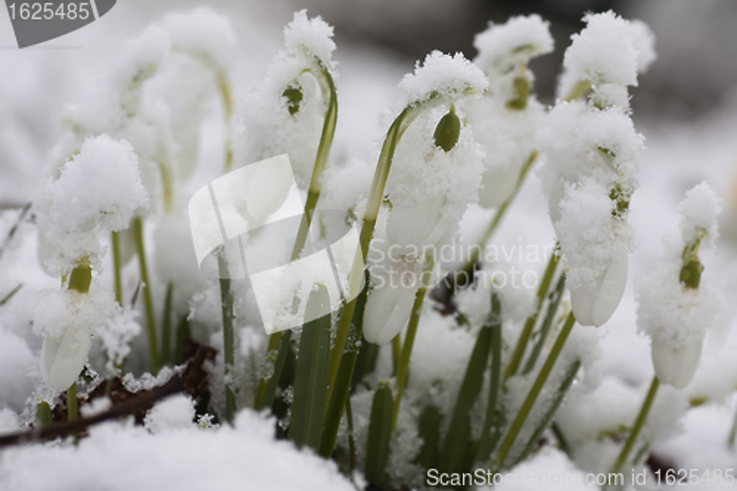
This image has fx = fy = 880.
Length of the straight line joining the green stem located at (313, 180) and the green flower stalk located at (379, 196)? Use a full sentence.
As the crow flies, the green stem located at (313, 180) to the green flower stalk located at (379, 196) is 1.7 cm.

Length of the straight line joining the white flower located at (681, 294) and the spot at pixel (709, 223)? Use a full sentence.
As the crow flies, the white flower located at (681, 294) to the spot at pixel (709, 223) is 1.5 cm.

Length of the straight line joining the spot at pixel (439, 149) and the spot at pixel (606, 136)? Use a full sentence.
As the crow flies, the spot at pixel (439, 149) to the spot at pixel (606, 136) is 3.1 cm.

